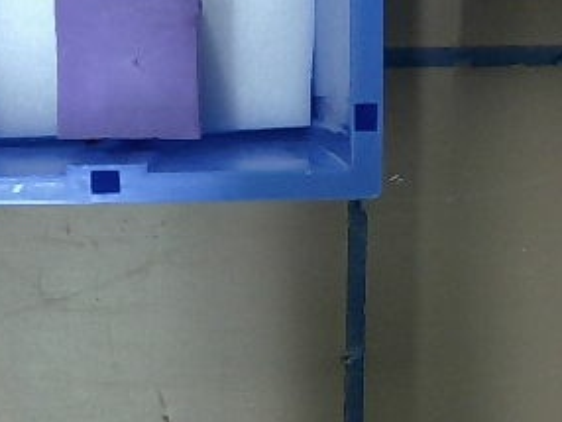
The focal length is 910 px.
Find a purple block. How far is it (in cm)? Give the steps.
Location: (128, 59)
Endpoints: (57, 62), (197, 62)
Size in pixels = 197 - 57 = 140 px
Physical size: about 6.0 cm
Distance from the camera = focal length * physical size / size in pixels = 910 * 6.0 / 140 = 39.0 cm
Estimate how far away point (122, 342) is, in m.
0.49
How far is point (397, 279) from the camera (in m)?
0.48
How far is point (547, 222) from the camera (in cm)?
47.7
